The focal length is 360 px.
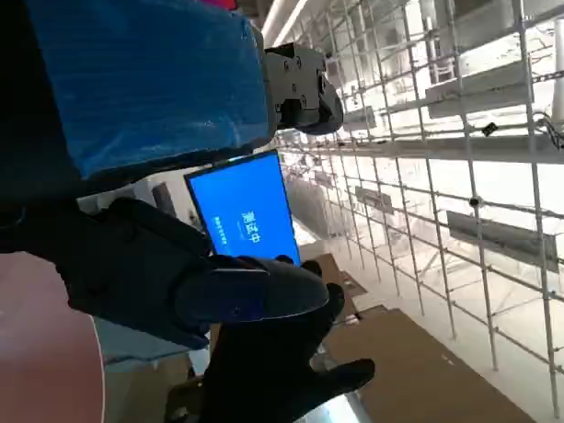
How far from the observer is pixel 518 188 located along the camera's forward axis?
279.4 cm

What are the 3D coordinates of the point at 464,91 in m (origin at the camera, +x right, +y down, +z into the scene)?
(1.530, -1.009, 3.036)

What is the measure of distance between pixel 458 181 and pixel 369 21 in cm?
210.0

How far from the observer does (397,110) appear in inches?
157.99

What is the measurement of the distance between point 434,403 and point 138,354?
2.599m

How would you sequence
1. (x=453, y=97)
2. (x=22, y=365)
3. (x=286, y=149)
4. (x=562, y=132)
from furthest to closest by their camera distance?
1. (x=286, y=149)
2. (x=453, y=97)
3. (x=562, y=132)
4. (x=22, y=365)

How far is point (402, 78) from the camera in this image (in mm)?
3819

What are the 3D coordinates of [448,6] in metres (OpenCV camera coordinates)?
(1.344, -1.653, 2.912)

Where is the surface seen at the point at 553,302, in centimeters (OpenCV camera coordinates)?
(205.9, 69.5, 274.0)

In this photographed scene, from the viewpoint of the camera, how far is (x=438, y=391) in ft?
9.521

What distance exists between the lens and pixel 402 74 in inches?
145.13

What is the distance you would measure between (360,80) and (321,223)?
8.728 feet

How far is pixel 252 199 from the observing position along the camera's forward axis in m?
1.415

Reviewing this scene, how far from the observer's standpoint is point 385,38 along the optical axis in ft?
12.783

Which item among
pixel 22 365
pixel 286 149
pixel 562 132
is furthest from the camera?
pixel 286 149

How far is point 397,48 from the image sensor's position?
375.8cm

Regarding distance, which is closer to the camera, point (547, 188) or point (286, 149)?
point (547, 188)

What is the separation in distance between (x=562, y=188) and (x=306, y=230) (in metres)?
4.225

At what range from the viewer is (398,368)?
320.1cm

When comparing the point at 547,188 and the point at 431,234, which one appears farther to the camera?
the point at 431,234

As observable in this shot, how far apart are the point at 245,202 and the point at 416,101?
2934 millimetres

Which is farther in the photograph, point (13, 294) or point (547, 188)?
point (547, 188)

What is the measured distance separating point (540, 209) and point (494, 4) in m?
1.495
